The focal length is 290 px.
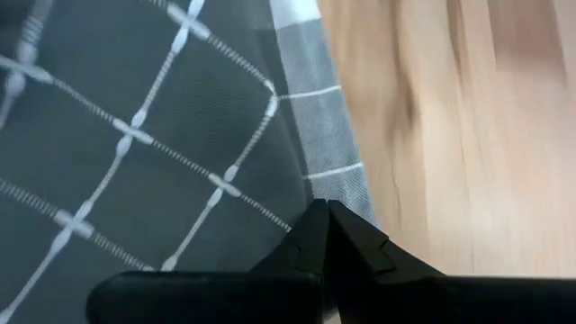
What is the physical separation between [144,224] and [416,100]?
0.117m

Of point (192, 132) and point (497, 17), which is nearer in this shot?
point (192, 132)

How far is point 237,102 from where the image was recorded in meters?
0.110

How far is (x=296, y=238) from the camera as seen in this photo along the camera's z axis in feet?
0.241

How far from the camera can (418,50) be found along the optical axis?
0.426 ft

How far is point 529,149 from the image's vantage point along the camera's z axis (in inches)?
5.03

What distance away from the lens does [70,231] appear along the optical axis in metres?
0.096

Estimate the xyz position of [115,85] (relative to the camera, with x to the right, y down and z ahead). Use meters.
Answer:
(-0.063, -0.029, 0.104)

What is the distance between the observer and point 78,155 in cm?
10.0

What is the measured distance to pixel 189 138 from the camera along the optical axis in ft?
0.352

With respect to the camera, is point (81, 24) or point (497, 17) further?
point (497, 17)

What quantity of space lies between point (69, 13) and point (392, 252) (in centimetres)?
13.3

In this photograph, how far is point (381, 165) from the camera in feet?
0.371

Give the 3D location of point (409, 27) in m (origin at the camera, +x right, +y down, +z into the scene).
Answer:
(0.055, -0.063, 0.132)

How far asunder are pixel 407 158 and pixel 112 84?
11.5 centimetres

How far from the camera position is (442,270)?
0.107 meters

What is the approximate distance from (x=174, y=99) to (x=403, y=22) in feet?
0.349

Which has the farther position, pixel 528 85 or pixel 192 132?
pixel 528 85

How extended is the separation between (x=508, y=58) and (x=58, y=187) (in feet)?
0.645

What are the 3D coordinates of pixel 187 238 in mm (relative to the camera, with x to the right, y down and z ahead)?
(-37, 26, 103)
